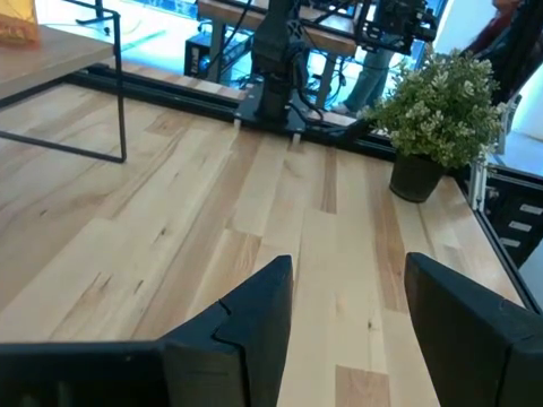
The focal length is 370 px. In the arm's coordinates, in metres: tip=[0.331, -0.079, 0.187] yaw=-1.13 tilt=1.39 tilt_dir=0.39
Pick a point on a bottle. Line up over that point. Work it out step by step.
Bottle: pixel (6, 24)
Spot straight below the gripper: below the picture
Error right in the picture ≈ -0.280 m
Error up in the picture ≈ 0.262 m
Picture right, in the arm's axes = (cos(yaw), sin(yaw)) = (cos(-1.13), sin(-1.13)) = (0.427, -0.904)
Picture up, in the arm's axes = (-sin(yaw), cos(yaw)) = (0.904, 0.427)
Move = error right × picture right + error up × picture up = -0.280 × (0.427, -0.904) + 0.262 × (0.904, 0.427) = (0.117, 0.365) m
Goal = tip + move = (0.331, -0.079) + (0.117, 0.365) = (0.448, 0.286) m
Distance to move = √(0.117² + 0.365²) = 0.383 m
Lined up already (within 0.02 m)? 0.383 ≥ 0.02, so no
